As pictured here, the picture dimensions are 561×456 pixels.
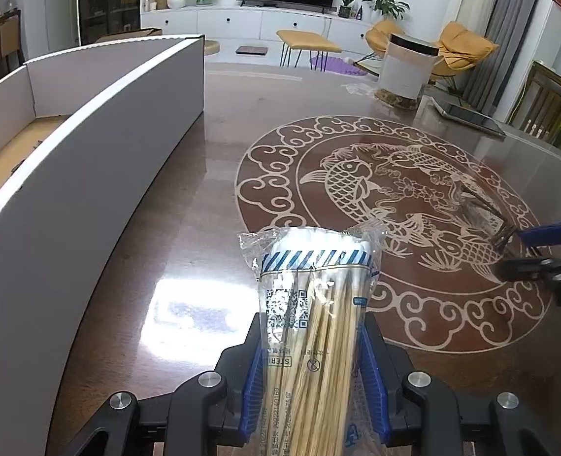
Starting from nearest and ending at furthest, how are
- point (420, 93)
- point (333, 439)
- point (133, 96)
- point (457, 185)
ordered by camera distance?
point (333, 439) < point (133, 96) < point (457, 185) < point (420, 93)

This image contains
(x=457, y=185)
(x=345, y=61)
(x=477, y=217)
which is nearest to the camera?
(x=477, y=217)

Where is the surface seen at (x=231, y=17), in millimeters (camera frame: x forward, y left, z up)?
(2221, 489, 1889)

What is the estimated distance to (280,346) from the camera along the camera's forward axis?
0.319ft

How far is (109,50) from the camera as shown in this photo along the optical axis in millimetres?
269

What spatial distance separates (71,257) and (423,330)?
232mm

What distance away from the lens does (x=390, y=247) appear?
23.2 cm

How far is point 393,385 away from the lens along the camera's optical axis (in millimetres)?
72

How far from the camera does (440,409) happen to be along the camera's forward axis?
0.059m

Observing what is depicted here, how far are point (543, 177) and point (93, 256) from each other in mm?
646

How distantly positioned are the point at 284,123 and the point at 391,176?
14.3cm

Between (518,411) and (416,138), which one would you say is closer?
(518,411)

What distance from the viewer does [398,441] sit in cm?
6.0

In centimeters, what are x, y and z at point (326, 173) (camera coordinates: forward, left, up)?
(29.0, -4.4, 5.4)

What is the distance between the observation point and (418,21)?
2114 millimetres

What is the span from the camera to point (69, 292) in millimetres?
150

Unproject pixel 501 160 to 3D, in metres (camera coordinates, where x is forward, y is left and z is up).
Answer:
(0.387, -0.353, 0.115)

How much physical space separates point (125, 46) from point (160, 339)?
0.311 metres

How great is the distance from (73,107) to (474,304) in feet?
1.625

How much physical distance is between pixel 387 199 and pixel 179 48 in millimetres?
253

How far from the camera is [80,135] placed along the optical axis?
141 mm

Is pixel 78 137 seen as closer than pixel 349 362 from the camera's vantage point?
No

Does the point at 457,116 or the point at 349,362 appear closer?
the point at 349,362
